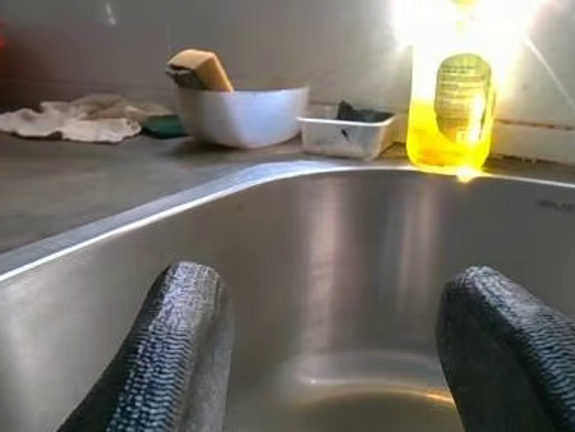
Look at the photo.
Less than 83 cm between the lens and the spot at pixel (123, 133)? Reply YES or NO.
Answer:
YES
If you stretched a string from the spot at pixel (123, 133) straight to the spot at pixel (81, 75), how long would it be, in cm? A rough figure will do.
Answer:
22 cm
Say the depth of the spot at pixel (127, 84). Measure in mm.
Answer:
774 mm
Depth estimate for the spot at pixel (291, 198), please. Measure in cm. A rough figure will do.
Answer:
50 cm
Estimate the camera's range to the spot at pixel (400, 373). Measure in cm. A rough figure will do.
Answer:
54 cm
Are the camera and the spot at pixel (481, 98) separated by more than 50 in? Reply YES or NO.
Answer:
NO
